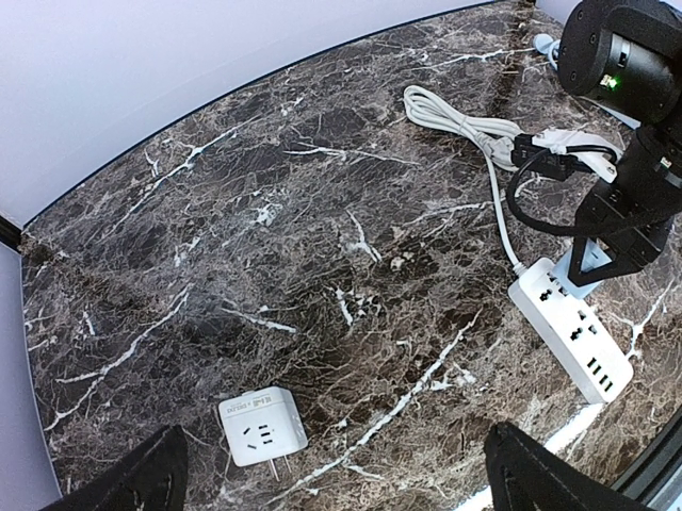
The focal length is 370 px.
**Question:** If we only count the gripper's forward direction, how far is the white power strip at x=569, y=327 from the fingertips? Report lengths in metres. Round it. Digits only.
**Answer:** 0.18

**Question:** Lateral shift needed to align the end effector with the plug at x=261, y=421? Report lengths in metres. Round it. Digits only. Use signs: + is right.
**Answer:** -0.06

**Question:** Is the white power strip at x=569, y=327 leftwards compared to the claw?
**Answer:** No

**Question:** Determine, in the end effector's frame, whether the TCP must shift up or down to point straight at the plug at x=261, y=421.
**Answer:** down

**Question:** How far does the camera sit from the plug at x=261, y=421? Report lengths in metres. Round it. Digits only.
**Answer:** 0.27

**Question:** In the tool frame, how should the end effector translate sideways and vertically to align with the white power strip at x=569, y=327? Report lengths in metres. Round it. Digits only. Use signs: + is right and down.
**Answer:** 0.22, 0.09

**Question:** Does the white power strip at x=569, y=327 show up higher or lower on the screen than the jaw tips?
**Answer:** Higher

